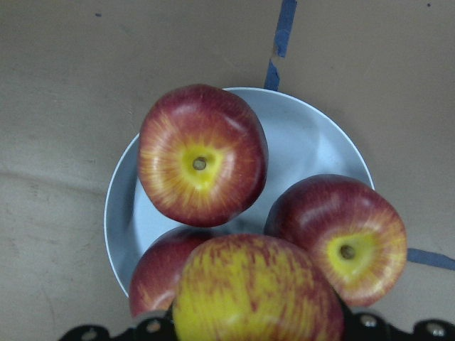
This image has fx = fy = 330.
In the actual world, the apple near (202,159) is how far from the plate near (308,145)? (Unit: centimeters) No need to be exact. Number only. Answer: 9
How wide is the apple near (202,159), so I know how far to open the claw? (Unit: centimeters) No need to be exact. Number only. Answer: 7
How far off is the plate from whoever took this picture? (Unit: centimeters) No need to be exact. Number only. Answer: 22
How far off is the apple near (202,159) from whoever took this picture? (Unit: centimeters) No need to be exact. Number only. Answer: 16
